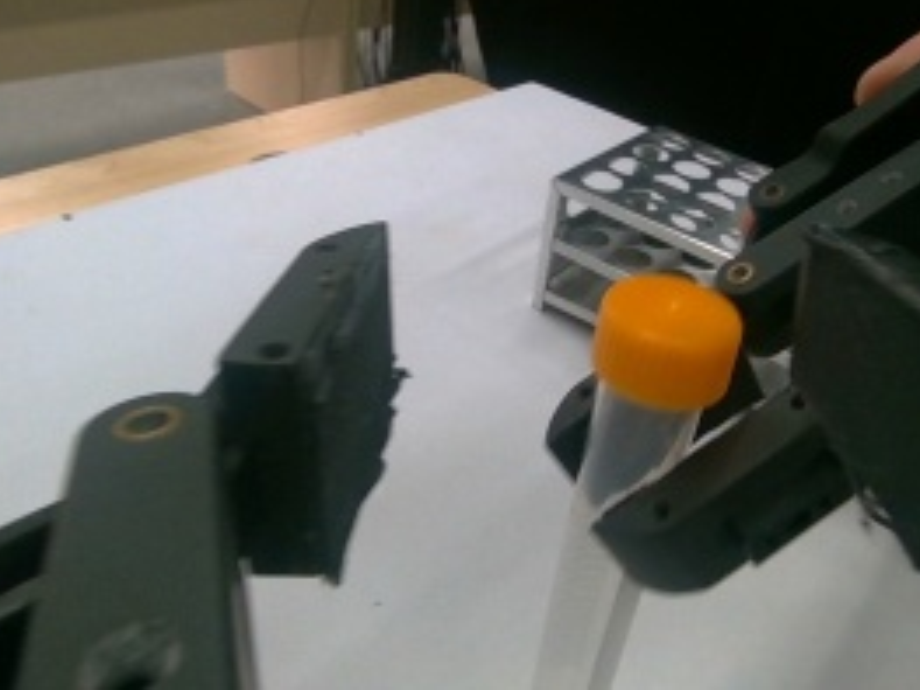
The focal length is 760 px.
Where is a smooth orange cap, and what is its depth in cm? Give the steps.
Pixel: (669, 330)
Edges: (596, 341), (739, 341)
Apparent size = 739 - 596 = 143 px
Physical size: about 2.0 cm
Distance from the camera = focal length * physical size / apparent size = 760 * 2.0 / 143 = 10.6 cm
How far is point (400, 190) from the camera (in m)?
0.474
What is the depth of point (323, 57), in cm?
182.1
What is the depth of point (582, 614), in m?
0.125
